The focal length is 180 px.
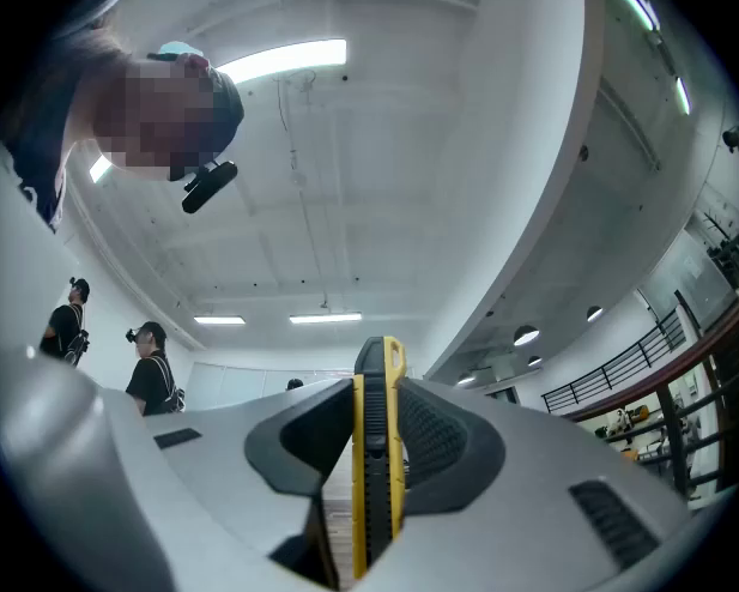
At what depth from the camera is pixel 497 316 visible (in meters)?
4.656

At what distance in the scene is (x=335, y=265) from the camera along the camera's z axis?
331.5 centimetres

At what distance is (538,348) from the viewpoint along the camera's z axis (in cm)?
523.1

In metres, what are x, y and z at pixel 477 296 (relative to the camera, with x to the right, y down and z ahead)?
(1.119, 0.009, 1.716)

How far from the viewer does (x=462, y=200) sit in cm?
180.7

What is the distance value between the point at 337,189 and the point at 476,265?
82.25 inches

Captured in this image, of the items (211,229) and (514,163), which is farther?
(211,229)

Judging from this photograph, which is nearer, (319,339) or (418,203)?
(418,203)

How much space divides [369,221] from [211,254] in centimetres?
324.5

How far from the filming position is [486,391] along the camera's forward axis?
231.88 inches

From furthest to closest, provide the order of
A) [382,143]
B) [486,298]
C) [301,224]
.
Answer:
1. [301,224]
2. [382,143]
3. [486,298]

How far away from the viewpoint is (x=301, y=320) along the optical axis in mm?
2968

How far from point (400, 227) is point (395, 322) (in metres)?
2.273

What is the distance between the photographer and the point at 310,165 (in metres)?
2.089

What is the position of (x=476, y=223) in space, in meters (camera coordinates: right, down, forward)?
(1.098, -0.746, 1.629)

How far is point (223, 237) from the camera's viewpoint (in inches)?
108.10

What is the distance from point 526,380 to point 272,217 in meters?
10.832

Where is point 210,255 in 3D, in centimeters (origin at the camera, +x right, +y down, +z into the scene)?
(-327.3, -80.9, 298.4)

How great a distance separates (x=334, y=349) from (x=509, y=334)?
6.151 meters

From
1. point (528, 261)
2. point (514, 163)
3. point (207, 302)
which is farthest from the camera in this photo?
point (207, 302)

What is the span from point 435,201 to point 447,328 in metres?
1.900

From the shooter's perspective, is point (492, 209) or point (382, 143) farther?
point (382, 143)

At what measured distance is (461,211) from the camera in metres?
1.869
